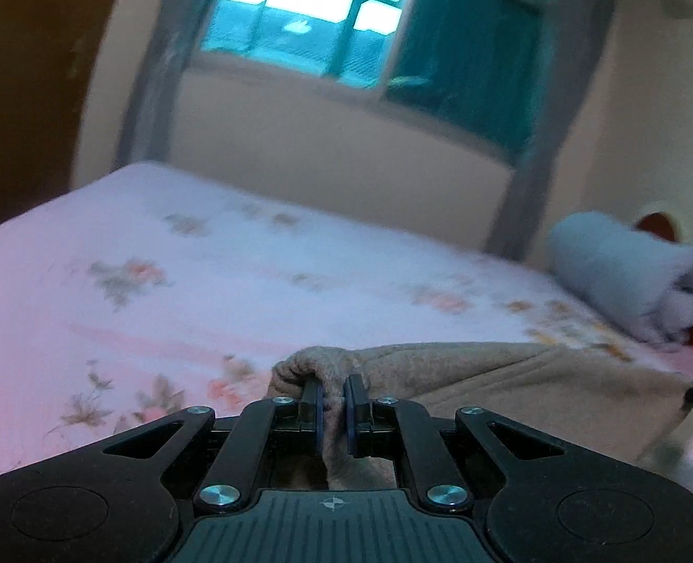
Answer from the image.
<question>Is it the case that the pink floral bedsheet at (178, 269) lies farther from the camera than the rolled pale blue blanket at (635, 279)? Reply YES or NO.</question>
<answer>NO</answer>
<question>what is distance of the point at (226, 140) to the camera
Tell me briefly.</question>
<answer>Around 54.5 inches.</answer>
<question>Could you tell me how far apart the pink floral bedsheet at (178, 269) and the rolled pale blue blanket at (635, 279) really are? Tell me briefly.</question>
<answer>approx 42.8 inches</answer>
